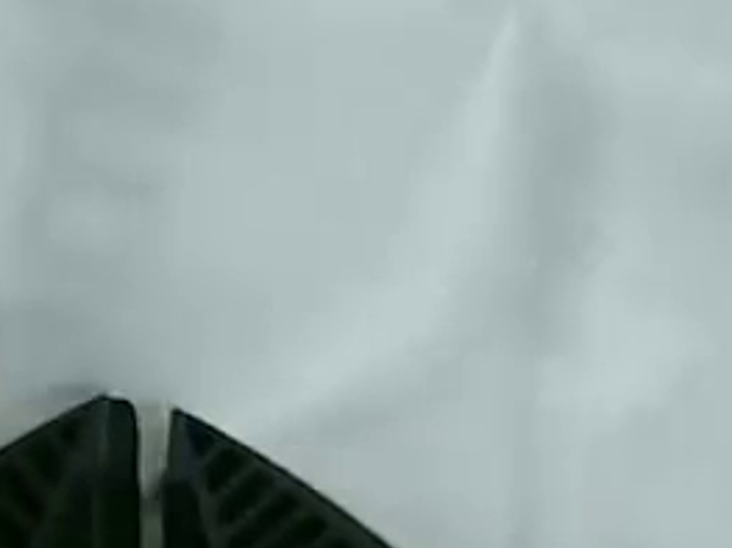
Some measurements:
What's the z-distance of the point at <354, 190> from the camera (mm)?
138 millimetres

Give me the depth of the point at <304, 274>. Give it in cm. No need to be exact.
14 centimetres

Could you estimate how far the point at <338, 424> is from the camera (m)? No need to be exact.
0.14 metres

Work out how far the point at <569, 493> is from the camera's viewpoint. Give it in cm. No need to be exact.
15 centimetres

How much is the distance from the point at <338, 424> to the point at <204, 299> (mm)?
20 millimetres

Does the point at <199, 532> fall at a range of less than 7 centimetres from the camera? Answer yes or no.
No

